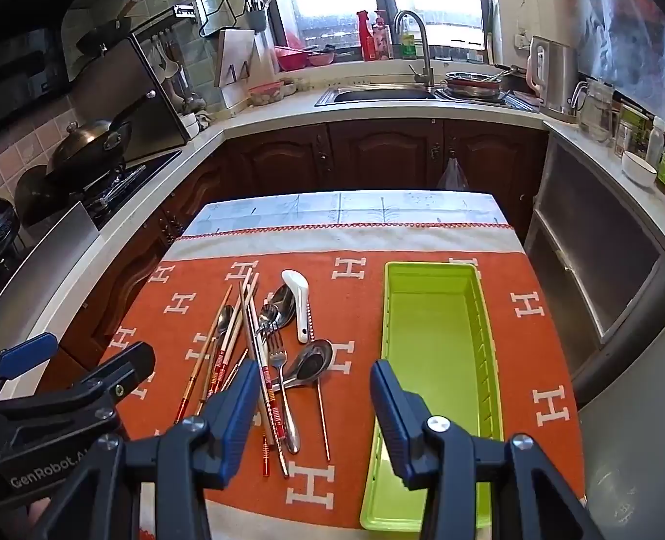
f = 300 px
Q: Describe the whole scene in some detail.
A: A table with an orange and white cloth stands in a kitchen, holding a loose pile of chopsticks, spoons and forks beside an empty green tray. Behind it, a pale countertop with dark wooden cabinets curves around the room, with a sink under the window, a stove with pans on the left and a kettle on the right. Dark gripper jaws with blue parts reach in from the bottom of the picture.
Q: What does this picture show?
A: It shows gripper jaws over a kitchen table with a pile of mixed utensils next to an empty green tray.
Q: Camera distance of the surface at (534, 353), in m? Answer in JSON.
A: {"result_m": 0.294}
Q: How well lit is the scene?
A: Bright and evenly lit.
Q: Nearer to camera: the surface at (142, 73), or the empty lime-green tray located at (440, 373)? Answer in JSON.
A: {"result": "empty lime-green tray located at (440, 373)"}
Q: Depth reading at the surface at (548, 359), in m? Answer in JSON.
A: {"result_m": 0.283}
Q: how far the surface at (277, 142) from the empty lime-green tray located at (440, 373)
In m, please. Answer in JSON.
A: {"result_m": 0.857}
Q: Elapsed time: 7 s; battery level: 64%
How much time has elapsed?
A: The elapsed time is 7 s.
